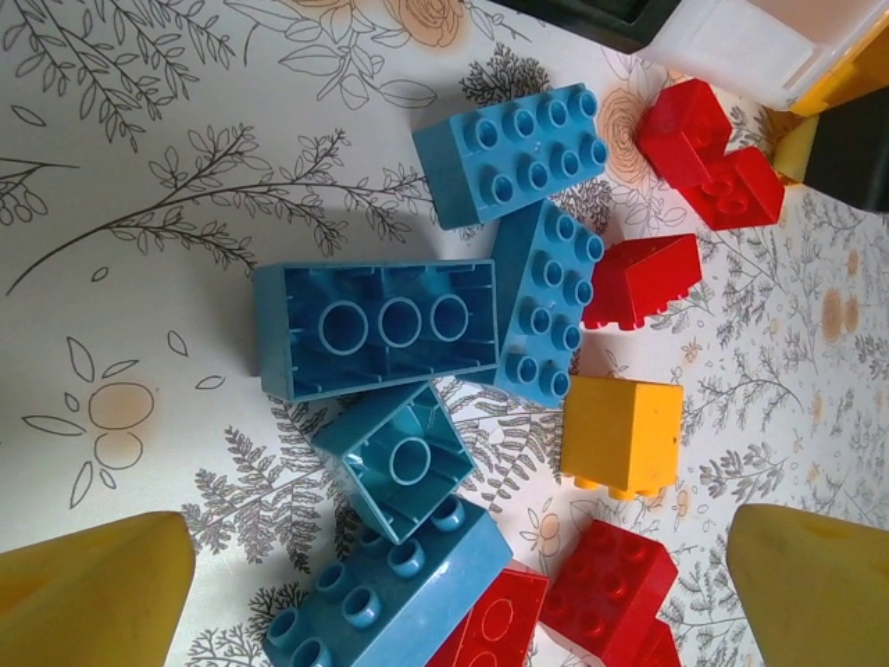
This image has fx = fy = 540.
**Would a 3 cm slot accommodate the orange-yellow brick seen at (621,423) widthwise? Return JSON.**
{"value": false}

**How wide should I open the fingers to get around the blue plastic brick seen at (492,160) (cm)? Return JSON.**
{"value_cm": 3.1}

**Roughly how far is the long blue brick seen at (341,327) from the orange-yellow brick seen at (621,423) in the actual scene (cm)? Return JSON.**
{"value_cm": 11.0}

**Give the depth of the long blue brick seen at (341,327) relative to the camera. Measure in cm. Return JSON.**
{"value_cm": 13.5}

